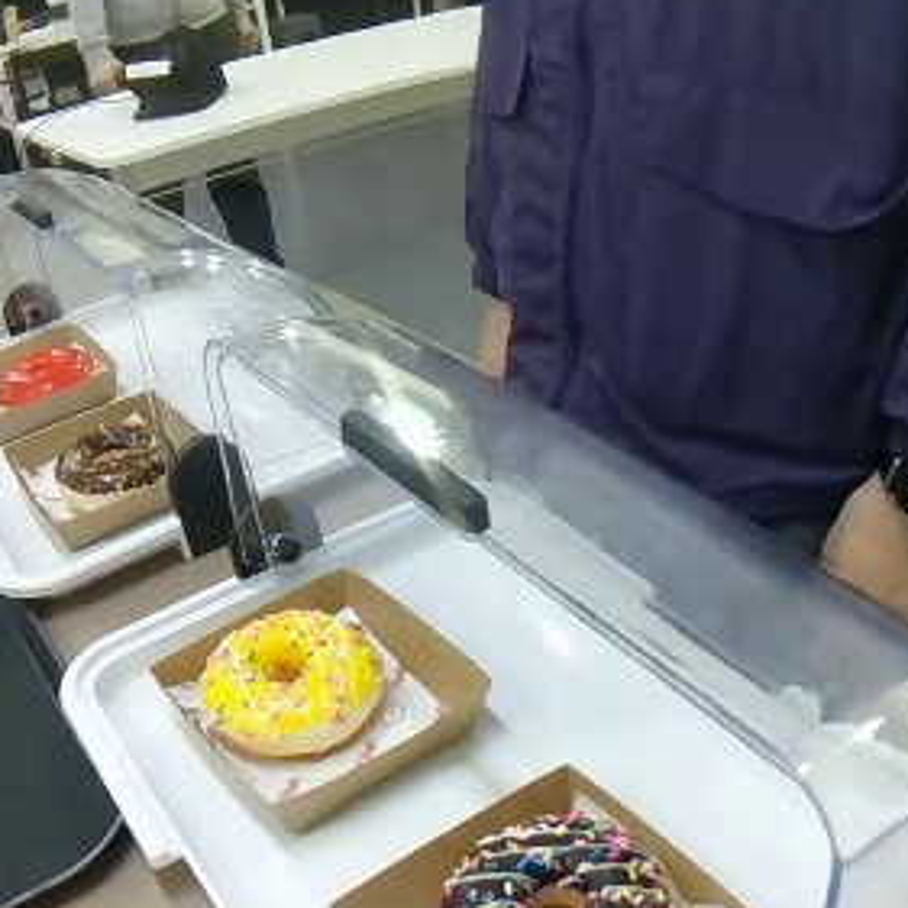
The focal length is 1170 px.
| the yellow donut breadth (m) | 0.094 |
